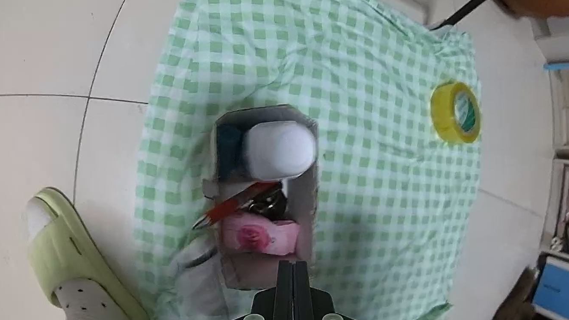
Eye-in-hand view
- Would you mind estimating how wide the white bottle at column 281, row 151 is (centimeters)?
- 6.2 centimeters
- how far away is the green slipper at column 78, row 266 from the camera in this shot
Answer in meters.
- 0.238 meters
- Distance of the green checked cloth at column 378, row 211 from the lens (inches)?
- 16.1 inches
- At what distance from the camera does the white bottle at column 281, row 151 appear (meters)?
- 0.199 meters
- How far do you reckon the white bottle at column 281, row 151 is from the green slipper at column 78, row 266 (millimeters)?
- 283 millimeters
